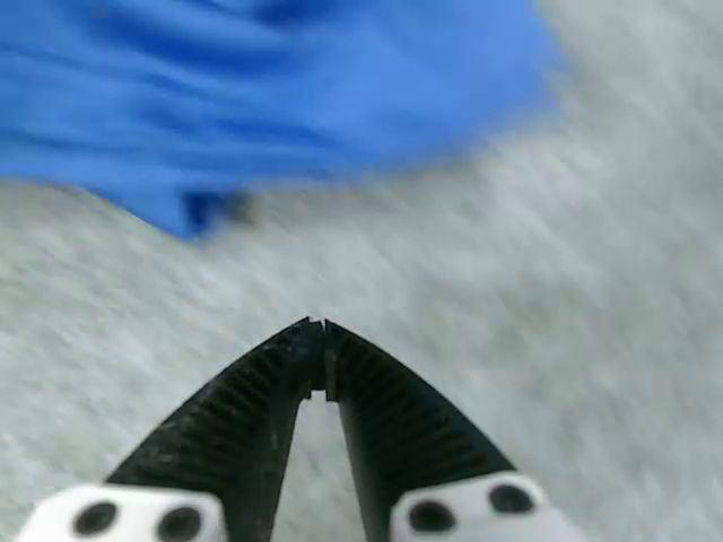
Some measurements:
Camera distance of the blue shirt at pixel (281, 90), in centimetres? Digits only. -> 13.9
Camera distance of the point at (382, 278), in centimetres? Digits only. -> 16.2
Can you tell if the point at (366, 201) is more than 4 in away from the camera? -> yes
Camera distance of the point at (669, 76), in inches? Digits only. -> 5.7
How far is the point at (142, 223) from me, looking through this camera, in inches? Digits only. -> 6.0
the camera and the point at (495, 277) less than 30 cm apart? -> yes
